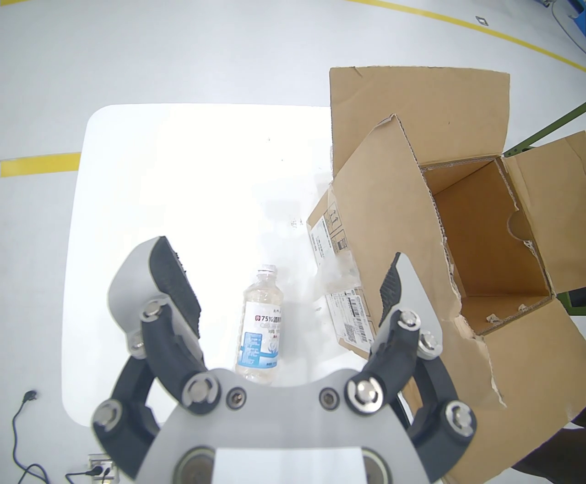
Find the distance between the point at (421, 337) and the camera. Measure in centimetres. Number only.
Answer: 8.6
If I'm looking through this camera, how far away is the point at (226, 320)? Measure in centimetres. Number only.
Answer: 40.6
If I'm looking through this camera, how far away is the point at (138, 140)? Measure in centimetres. Number only.
Answer: 43.5
depth from camera for the point at (238, 285)
Measure in centimetres. Number only.
Answer: 42.6
What is the distance between the camera and the point at (308, 254)? Measure in centimetres. Number only.
Answer: 46.3
Need depth of the point at (54, 120) from the camera. Measure in centimetres. Number only.
Answer: 42.8
